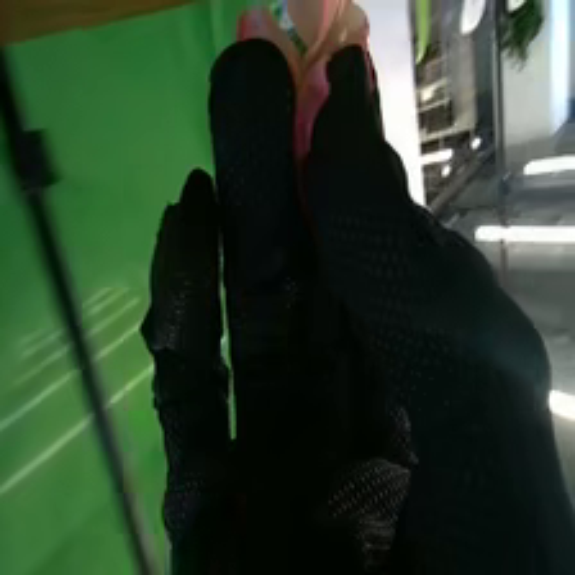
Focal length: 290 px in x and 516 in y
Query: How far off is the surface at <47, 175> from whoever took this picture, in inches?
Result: 11.2 inches
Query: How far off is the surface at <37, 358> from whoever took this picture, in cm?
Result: 28.8 centimeters
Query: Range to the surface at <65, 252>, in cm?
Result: 29.5 centimeters
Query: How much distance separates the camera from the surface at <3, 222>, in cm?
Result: 26.9 centimeters
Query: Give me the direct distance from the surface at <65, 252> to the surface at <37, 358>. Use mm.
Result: 64 millimeters
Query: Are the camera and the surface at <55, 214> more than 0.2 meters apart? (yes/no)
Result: Yes
